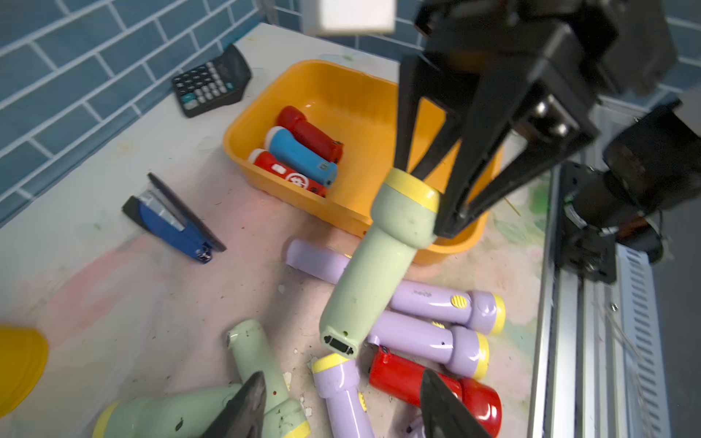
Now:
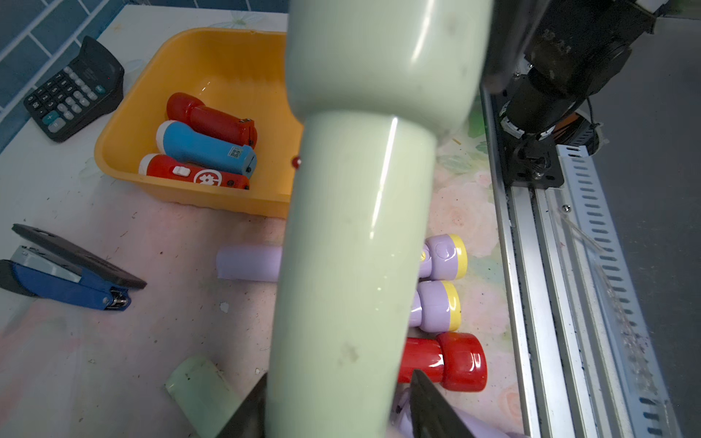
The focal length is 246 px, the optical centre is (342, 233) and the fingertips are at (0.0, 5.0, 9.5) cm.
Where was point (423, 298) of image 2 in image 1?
[456, 340]
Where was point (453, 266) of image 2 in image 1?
[489, 322]
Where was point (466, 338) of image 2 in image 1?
[486, 389]
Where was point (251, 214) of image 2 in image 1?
[322, 219]
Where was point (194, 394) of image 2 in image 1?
[248, 349]
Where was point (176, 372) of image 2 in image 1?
[239, 326]
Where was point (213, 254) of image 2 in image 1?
[283, 243]
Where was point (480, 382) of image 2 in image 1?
[491, 433]
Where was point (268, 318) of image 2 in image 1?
[315, 311]
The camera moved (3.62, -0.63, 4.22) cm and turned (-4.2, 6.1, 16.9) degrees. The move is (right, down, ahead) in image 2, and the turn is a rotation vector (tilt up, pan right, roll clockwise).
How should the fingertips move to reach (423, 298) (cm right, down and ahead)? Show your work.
Match in image 1: (456, 340)
Lens distortion: small, but non-square pixels can throw off triangulation
Estimated depth ≈ 22.6 cm
Right of the camera ≈ 7.4 cm
Down from the camera ≈ 5.5 cm
From the fingertips = (right, down, depth) - fingertips = (7.4, 5.5, 22.6) - (0.0, 5.0, 9.5) = (7.4, 0.5, 13.1) cm
Between the fingers? no
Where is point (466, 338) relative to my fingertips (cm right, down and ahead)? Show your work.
Match in image 1: (486, 389)
Lens distortion: small, but non-square pixels can throw off triangulation
Estimated depth ≈ 21.6 cm
Right of the camera ≈ 10.9 cm
Down from the camera ≈ 8.5 cm
From the fingertips = (right, down, depth) - fingertips = (10.9, 8.5, 21.6) - (0.0, 5.0, 9.5) = (10.9, 3.5, 12.1) cm
Between the fingers? no
